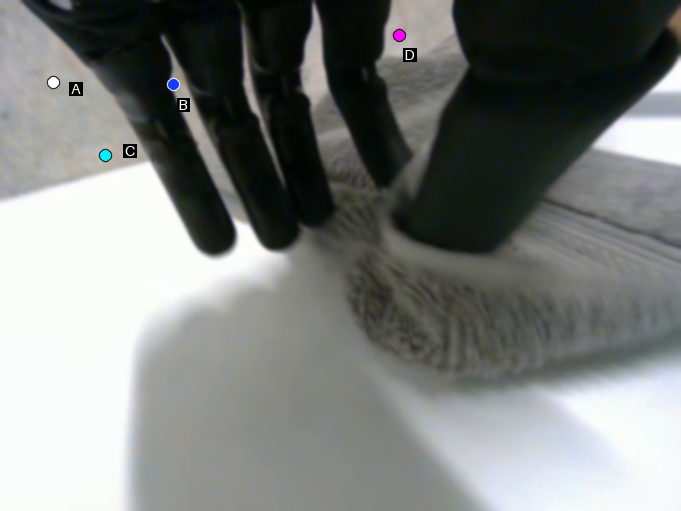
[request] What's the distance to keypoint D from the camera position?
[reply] About 76.0 centimeters.
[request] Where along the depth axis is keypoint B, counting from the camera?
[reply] About 61.8 centimeters.
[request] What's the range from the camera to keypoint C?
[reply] About 60.3 centimeters.
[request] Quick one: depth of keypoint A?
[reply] About 54.9 centimeters.
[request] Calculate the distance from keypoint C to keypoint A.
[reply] About 10.6 centimeters.
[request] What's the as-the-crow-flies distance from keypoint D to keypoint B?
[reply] About 41.1 centimeters.
